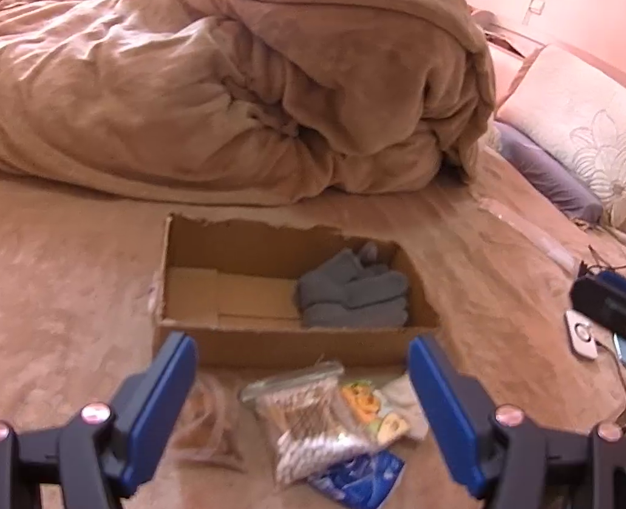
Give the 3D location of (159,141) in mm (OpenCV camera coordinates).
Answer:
(-184, -136, 406)

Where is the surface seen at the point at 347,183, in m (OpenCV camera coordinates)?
(0.055, -0.111, 0.580)

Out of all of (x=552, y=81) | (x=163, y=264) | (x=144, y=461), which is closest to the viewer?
(x=144, y=461)

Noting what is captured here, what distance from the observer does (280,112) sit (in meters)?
0.50

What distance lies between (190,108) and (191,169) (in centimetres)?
7.9

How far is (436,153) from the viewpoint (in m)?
0.67

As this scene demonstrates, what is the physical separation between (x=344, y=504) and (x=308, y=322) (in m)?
0.17

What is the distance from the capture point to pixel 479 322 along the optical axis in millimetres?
454

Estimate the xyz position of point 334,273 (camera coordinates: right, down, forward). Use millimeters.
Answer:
(21, 18, 362)

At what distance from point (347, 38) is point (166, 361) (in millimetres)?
380

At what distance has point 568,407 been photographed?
0.38 m

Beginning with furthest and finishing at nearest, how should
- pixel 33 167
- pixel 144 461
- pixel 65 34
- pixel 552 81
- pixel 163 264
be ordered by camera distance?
pixel 552 81 > pixel 65 34 > pixel 33 167 > pixel 163 264 > pixel 144 461

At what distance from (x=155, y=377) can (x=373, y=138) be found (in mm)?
464

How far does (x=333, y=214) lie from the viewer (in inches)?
21.62

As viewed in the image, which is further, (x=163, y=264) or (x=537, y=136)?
(x=537, y=136)

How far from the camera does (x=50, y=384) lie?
230 mm

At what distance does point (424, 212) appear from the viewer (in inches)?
25.56

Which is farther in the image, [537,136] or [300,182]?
[537,136]

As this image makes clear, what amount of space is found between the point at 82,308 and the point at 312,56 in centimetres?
36.1

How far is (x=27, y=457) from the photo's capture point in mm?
54

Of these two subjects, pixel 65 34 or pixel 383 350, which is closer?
pixel 383 350

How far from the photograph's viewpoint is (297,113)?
1.533 feet

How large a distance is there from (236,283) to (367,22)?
1.027 feet
